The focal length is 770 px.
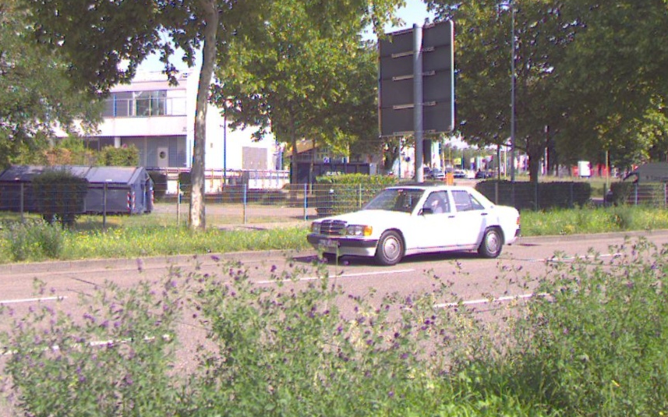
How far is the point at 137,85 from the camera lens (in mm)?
75738

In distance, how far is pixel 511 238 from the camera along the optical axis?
51.7 ft

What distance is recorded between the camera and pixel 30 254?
1210cm

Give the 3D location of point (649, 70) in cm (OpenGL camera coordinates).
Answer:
(1162, 502, -3044)

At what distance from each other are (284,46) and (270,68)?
1560 millimetres

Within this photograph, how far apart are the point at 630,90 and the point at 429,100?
581 inches

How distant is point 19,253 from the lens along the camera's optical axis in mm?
11998

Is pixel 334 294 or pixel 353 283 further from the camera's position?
pixel 353 283

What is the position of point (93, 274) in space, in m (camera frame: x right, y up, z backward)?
(-3.41, -0.92, -10.61)

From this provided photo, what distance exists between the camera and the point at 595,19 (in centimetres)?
3093

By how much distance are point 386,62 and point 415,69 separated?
1366 millimetres

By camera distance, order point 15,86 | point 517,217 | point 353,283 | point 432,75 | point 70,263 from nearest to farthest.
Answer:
point 353,283, point 70,263, point 517,217, point 432,75, point 15,86

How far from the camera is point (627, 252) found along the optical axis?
49.9 feet

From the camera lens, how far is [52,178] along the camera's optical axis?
860 inches

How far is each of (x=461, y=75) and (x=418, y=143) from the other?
16840mm

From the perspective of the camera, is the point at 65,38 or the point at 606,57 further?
the point at 606,57

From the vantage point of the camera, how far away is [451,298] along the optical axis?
9141mm

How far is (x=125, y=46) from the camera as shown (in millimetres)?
19515

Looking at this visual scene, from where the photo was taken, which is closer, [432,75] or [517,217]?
[517,217]

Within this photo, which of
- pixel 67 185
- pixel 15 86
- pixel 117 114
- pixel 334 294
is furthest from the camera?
pixel 117 114

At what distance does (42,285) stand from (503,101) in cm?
3105

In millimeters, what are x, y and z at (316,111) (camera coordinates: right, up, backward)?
(-1078, 5464, -45127)

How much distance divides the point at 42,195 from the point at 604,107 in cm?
2486
